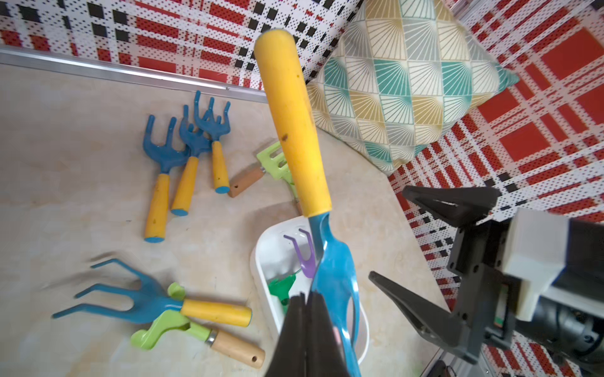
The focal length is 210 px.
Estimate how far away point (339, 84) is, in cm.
54.2
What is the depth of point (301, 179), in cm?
11.8
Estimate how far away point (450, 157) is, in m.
0.661
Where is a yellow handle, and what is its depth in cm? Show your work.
Position in the image: (275, 52)
Endpoints: (275, 127), (312, 118)
Apparent size = sqrt((312 - 275)**2 + (127 - 118)**2) = 38 px
Physical size ~ 2.1 cm
Depth = focal length * physical size / apparent size = 210 * 2.1 / 38 = 11.6 cm
